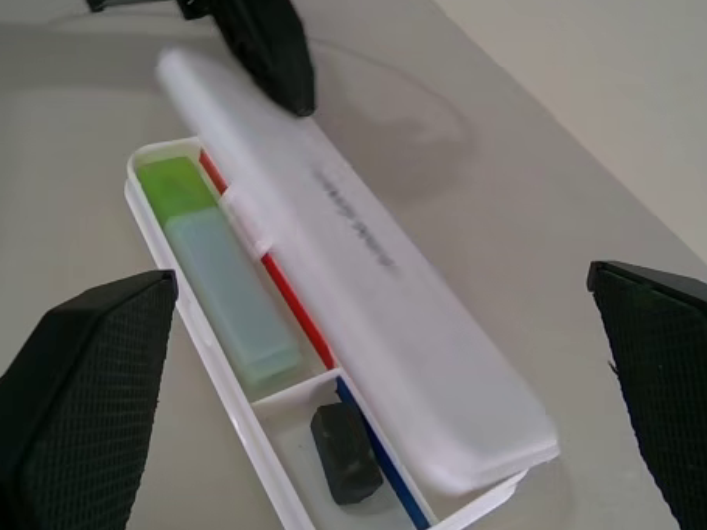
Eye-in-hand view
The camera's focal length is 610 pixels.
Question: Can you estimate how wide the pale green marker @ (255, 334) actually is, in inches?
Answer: 1.0 inches

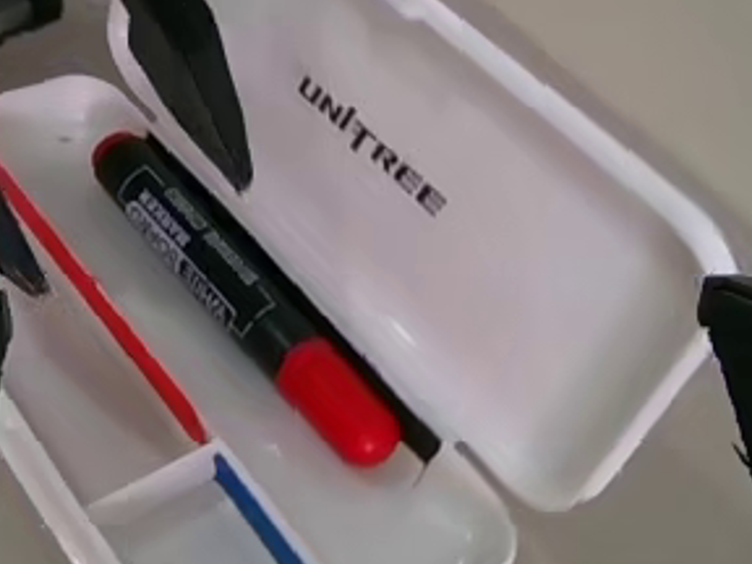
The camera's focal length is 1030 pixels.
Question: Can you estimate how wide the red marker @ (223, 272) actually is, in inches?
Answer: 0.7 inches

